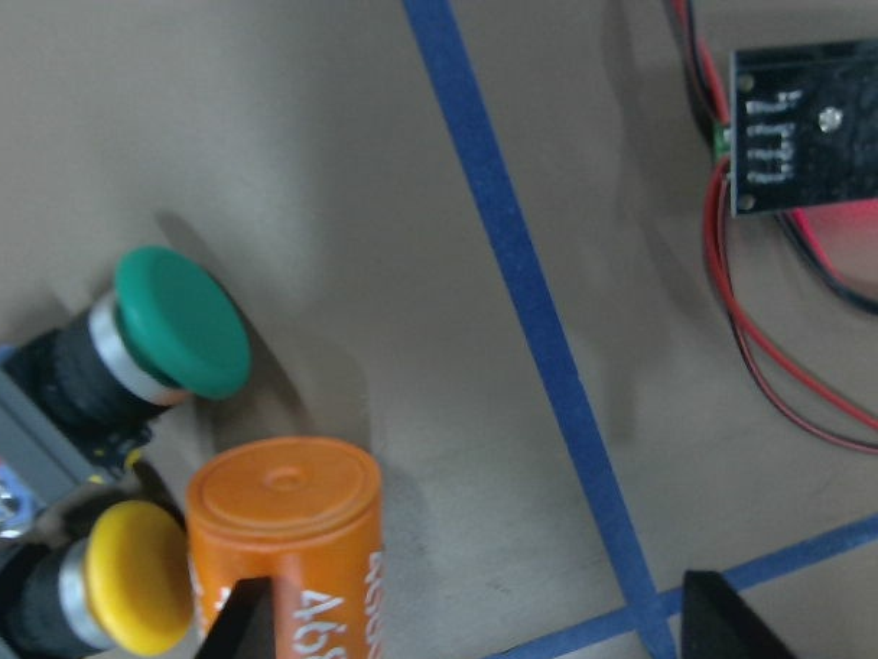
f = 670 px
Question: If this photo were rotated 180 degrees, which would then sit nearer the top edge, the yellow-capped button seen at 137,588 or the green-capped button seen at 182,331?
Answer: The yellow-capped button

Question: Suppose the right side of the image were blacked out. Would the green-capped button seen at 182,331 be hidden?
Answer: No

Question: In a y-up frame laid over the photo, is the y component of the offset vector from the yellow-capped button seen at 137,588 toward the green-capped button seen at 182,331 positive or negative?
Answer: Positive

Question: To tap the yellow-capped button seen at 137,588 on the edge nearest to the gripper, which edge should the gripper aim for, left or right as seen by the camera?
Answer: Right

